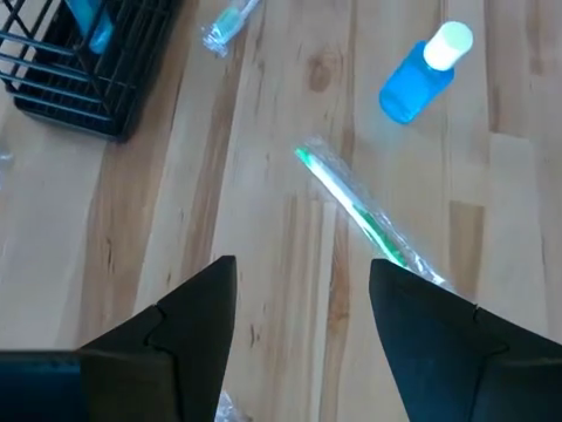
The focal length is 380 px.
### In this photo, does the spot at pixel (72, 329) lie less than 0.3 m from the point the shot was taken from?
yes

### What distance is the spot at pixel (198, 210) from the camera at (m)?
0.271 m

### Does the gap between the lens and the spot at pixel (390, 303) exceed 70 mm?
yes

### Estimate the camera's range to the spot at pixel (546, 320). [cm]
29.6 cm

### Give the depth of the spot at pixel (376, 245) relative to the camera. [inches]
11.1 in

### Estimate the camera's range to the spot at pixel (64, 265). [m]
0.246 m

